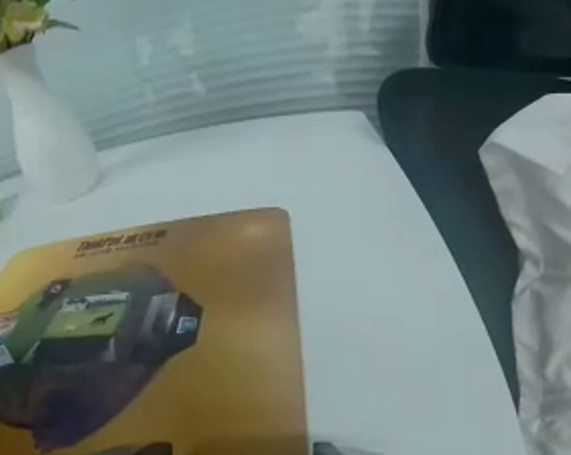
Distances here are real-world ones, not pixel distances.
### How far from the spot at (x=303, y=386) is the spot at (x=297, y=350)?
1.9 centimeters.

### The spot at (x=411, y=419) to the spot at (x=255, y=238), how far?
14.9 centimeters.

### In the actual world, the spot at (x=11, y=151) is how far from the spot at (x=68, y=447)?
80.1 centimeters.

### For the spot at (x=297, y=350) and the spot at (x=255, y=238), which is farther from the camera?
The spot at (x=255, y=238).

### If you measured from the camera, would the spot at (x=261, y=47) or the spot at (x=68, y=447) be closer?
The spot at (x=68, y=447).

